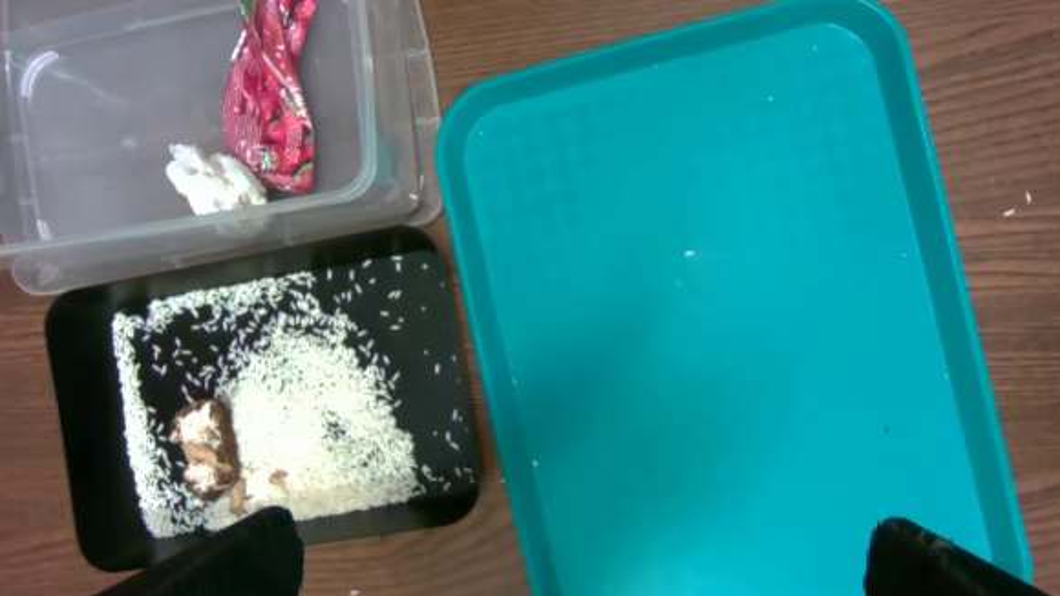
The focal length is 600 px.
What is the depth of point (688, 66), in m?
0.383
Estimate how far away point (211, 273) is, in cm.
40.5
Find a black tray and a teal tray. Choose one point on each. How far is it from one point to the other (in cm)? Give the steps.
Black tray: pixel (84, 492), depth ≈ 39.1 cm
Teal tray: pixel (731, 368), depth ≈ 38.4 cm
Offset in the image plane ≈ 43.6 cm
Depth offset = 39.1 - 38.4 = 0.7 cm
Total distance = √(offset in the image plane² + depth offset²) = √(43.6² + 0.7²) = 43.6 cm
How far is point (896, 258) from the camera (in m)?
0.373
